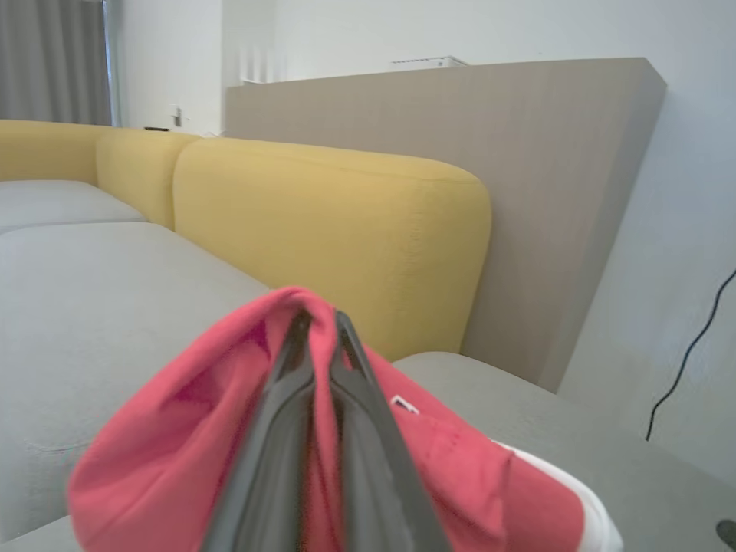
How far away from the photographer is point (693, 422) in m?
0.92

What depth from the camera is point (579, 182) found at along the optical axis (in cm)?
77.9

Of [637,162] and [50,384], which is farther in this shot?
[637,162]

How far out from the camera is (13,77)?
226.5cm

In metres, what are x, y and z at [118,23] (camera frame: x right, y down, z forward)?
(-1.699, -1.745, 2.377)

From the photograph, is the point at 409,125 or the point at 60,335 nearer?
the point at 60,335

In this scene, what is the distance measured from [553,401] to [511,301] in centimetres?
32.6

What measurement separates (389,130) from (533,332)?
0.64 m

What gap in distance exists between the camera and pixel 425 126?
0.98 metres

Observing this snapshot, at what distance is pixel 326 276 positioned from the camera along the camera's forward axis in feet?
2.70

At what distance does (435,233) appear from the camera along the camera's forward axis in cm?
71.3

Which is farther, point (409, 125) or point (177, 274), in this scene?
point (409, 125)

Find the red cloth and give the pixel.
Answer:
[174,460]

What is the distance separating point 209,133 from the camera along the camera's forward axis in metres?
1.72

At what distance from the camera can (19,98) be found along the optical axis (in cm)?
231.8

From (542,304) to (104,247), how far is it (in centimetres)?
111.0

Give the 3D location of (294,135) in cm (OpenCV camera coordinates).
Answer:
(-26.5, -50.3, 133.7)

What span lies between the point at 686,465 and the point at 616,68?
648 millimetres
